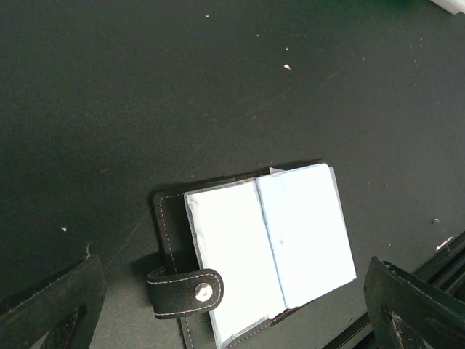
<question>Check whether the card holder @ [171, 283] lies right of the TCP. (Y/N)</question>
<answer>N.</answer>
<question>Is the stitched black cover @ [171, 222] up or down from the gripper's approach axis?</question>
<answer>Down.</answer>
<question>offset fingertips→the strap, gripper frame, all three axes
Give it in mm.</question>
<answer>Left by 23mm, down by 45mm, forward by 32mm.</answer>
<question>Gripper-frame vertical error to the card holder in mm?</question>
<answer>Down by 40mm.</answer>
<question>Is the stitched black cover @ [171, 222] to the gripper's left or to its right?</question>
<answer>Left.</answer>
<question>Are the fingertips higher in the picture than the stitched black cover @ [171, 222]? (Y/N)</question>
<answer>N.</answer>
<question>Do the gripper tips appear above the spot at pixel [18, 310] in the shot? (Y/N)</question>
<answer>Y.</answer>
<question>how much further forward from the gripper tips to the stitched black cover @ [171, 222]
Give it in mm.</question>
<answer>Around 69mm.</answer>
